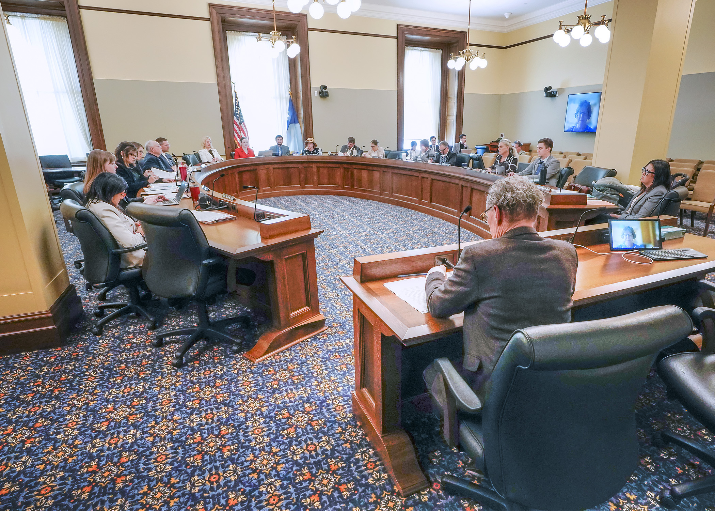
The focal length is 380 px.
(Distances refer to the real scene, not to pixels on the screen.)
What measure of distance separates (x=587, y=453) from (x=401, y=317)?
66 centimetres

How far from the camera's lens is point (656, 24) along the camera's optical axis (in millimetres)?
4344

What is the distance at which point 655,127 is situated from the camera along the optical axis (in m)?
4.69

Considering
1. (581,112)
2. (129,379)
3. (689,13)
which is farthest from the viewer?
(581,112)

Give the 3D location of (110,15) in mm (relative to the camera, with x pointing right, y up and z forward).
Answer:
(-4497, 4354, 6961)

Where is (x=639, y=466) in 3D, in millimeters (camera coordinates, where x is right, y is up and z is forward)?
(1177, -880, 1598)

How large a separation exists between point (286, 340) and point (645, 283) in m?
1.96

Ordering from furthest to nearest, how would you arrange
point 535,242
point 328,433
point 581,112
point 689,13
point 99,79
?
point 581,112 → point 99,79 → point 689,13 → point 328,433 → point 535,242

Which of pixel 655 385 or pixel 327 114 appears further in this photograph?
pixel 327 114

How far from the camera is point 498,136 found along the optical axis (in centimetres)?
1110

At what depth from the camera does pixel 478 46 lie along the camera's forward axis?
32.9 feet

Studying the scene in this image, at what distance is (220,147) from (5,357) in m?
6.59

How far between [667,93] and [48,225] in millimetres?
6460

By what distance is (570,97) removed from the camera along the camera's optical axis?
884 cm

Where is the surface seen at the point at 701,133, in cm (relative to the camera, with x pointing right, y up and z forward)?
(630, 223, 701)

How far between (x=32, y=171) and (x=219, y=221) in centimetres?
118

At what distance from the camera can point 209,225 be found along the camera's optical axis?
2.74 metres

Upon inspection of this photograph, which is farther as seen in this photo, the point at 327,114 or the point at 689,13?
the point at 327,114

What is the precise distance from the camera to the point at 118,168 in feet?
13.0

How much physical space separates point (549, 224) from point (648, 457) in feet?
7.10

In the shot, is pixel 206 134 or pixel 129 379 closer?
pixel 129 379

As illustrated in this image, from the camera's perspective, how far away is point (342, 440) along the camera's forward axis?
5.77ft

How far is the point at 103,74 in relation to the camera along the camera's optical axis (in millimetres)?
7152
